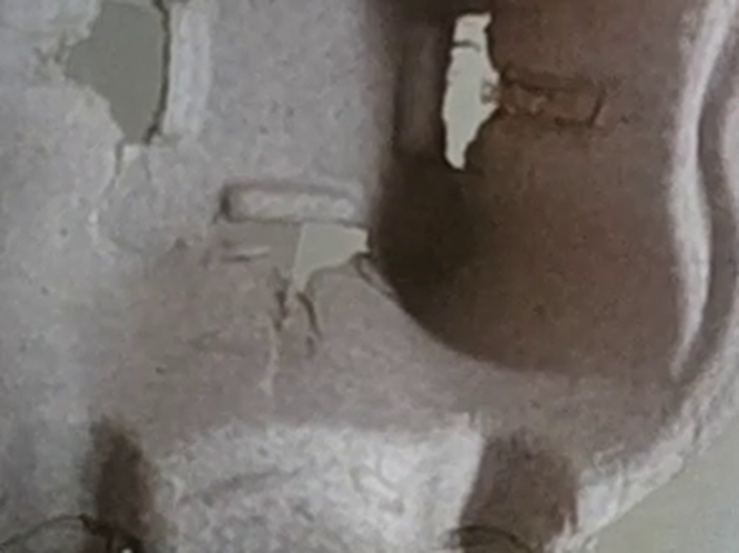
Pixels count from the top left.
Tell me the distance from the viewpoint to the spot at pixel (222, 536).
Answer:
8.3 cm.
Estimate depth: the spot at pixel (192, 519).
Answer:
8.2 cm.
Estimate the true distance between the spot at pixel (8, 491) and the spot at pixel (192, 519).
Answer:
2.0 cm.
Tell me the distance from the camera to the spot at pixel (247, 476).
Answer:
8.3 cm.
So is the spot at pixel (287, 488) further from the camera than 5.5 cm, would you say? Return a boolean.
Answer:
True
